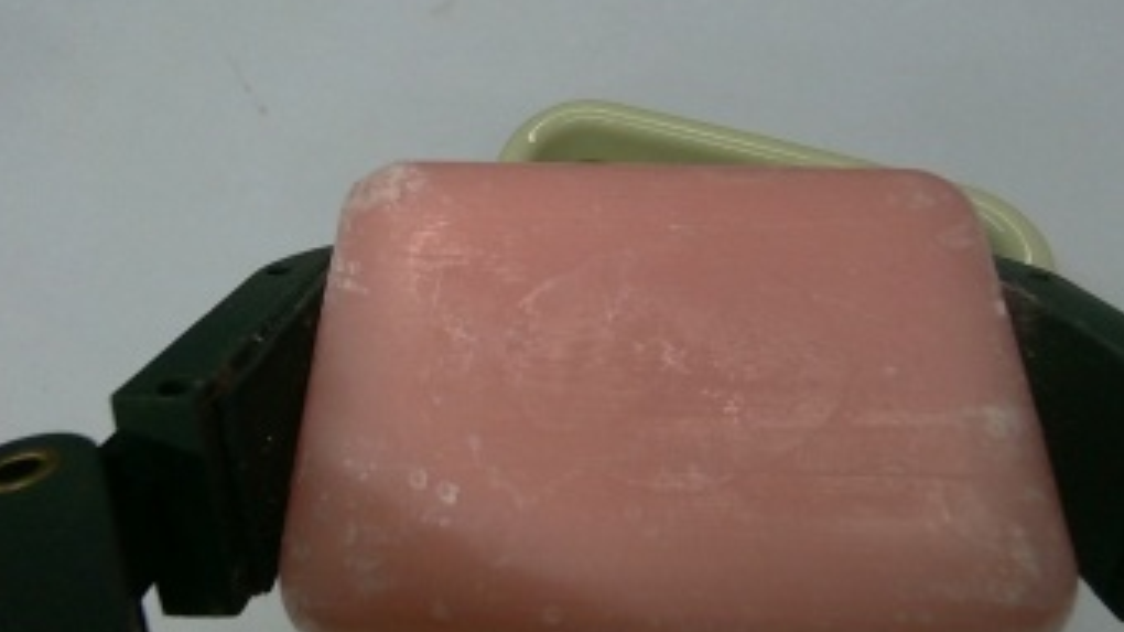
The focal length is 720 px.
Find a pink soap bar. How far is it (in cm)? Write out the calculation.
Position in the image: (672, 431)
Edges: (310, 402), (1034, 409)
Apparent size = sqrt((1034 - 310)**2 + (409 - 402)**2) = 724 px
Physical size ~ 7.1 cm
Depth = focal length * physical size / apparent size = 720 * 7.1 / 724 = 7.1 cm
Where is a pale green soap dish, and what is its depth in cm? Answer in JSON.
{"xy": [580, 130], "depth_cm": 17.8}
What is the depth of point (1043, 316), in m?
0.077
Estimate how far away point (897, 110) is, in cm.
20.2
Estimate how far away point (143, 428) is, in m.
0.063
